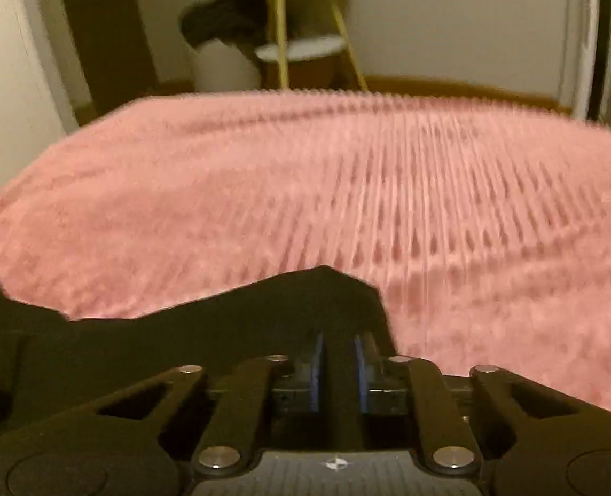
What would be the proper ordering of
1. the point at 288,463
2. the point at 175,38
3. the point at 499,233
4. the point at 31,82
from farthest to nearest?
the point at 175,38 → the point at 31,82 → the point at 499,233 → the point at 288,463

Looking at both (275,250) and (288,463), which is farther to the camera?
(275,250)

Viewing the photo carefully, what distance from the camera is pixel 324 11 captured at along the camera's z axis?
5.180 ft

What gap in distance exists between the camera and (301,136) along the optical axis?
1.302 ft

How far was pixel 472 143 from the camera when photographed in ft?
1.108

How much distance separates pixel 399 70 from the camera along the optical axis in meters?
1.668

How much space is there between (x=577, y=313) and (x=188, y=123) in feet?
1.510

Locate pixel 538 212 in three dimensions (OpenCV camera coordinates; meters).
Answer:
(0.169, -0.027, 0.256)

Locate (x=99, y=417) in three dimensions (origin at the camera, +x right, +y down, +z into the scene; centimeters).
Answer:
(-4.0, 3.2, 6.4)

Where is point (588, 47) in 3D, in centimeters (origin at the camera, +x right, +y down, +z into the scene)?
(95.4, -69.6, 98.5)

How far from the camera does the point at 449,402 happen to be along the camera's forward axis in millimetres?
72

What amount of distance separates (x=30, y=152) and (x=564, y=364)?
5.037 feet

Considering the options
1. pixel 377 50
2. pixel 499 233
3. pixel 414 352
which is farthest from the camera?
pixel 377 50

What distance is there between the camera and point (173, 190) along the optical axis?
0.368 meters

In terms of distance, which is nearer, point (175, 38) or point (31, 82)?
point (31, 82)

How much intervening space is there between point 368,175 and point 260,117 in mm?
183

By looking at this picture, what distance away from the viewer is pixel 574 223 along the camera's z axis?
23.9cm

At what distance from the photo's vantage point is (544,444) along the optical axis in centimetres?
5.3

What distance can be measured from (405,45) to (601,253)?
1.652 metres

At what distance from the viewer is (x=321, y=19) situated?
161.1 cm

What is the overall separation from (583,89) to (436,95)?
69.7 cm

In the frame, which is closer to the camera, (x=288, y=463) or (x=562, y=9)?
(x=288, y=463)

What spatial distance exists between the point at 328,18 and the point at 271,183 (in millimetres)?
1596
